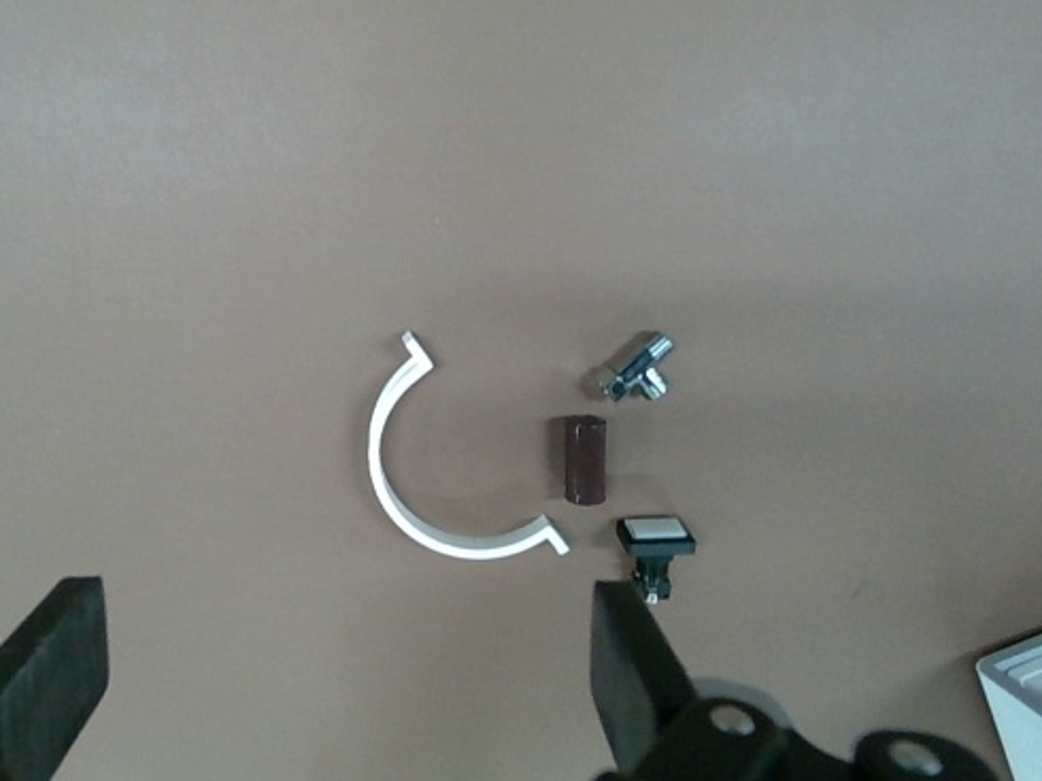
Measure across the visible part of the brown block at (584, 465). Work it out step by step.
Actual span: about 6.6 cm
Opposite edges: (584, 416), (584, 505)
Span in pixels = 505 - 416 = 89 px
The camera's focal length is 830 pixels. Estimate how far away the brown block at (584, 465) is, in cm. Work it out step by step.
Distance from the camera = focal length * actual span / span in pixels = 830 * 6.6 / 89 = 61.6 cm
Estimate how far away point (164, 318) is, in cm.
59.5
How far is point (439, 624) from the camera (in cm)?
63.6
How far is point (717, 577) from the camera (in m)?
0.638
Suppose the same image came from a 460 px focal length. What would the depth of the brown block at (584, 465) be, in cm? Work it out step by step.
Distance from the camera = focal length * actual span / span in pixels = 460 * 6.6 / 89 = 34.1 cm
